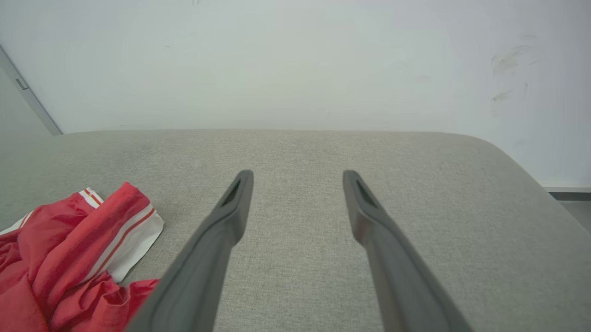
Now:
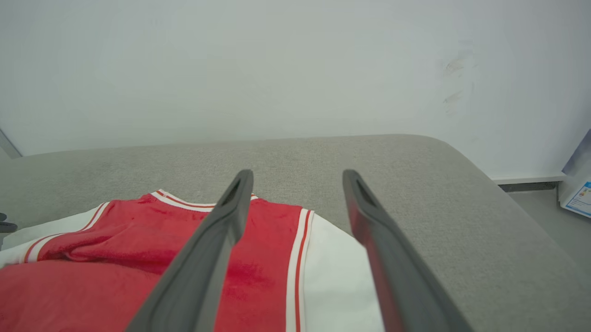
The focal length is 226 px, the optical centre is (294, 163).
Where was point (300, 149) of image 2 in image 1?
[339, 143]
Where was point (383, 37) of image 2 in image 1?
[434, 27]
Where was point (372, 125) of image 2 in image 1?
[410, 121]
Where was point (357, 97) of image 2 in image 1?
[398, 91]
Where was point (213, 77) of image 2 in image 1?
[250, 63]
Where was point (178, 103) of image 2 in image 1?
[213, 88]
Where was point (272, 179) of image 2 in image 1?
[312, 173]
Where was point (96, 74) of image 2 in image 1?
[135, 56]
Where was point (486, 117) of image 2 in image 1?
[536, 120]
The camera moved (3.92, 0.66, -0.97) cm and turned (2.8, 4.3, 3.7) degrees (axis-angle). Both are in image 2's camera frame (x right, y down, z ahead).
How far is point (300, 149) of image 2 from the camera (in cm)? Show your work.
Match in image 1: (339, 143)
Lens distortion: small
Without the rotation = (339, 143) rotated by (-2.8, -4.3, -3.7) degrees = (320, 152)
Parallax in x = 320 − 300 = 20 px
Pixels from centre = 320 − 294 = 26 px
Depth = (focal length × move right − pixels from centre × move ahead) / parallax = (226 × 3.92 − 26 × (-0.97)) / 20 = (885.92 − (-25.22)) / 20 = 911.14 / 20 = 45.6 cm
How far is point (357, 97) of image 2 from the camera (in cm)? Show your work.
Match in image 1: (398, 91)
Lens distortion: small
Without the rotation = (398, 91) rotated by (-2.8, -4.3, -3.7) degrees = (373, 99)
Parallax in x = 373 − 357 = 16 px
Pixels from centre = 373 − 294 = 79 px
Depth = (focal length × move right − pixels from centre × move ahead) / parallax = (226 × 3.92 − 79 × (-0.97)) / 16 = (885.92 − (-76.63)) / 16 = 962.55 / 16 = 60.2 cm
